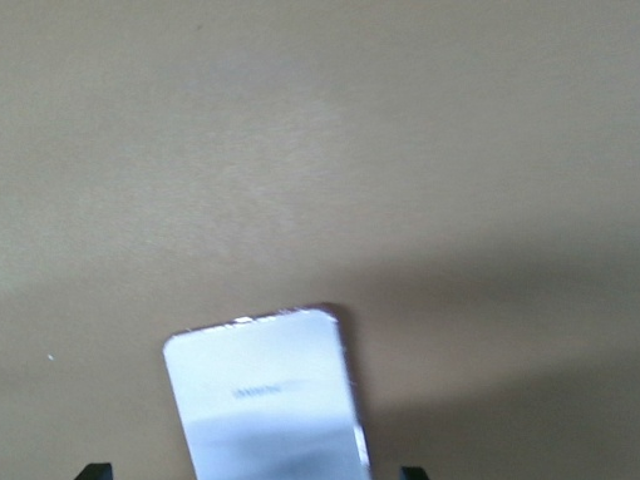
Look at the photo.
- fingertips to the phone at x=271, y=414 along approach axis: 3.2 cm.
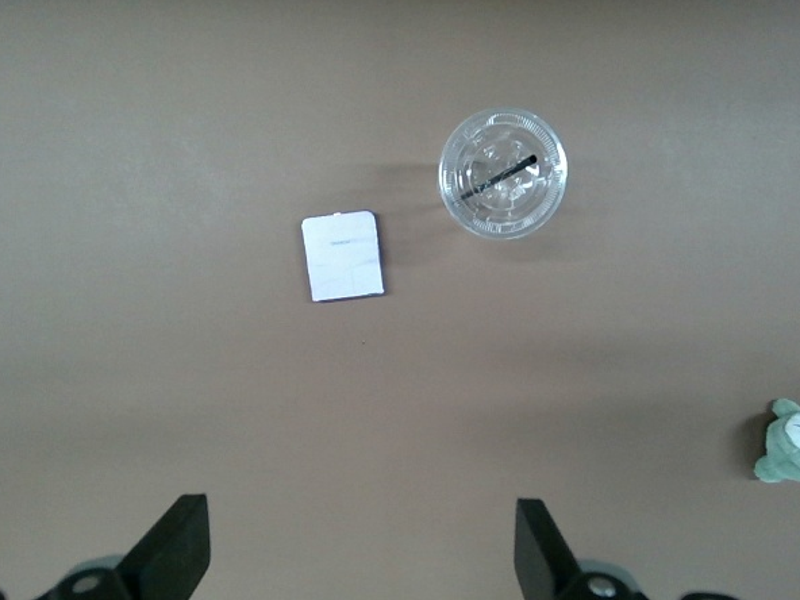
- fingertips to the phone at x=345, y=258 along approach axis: 38.4 cm.
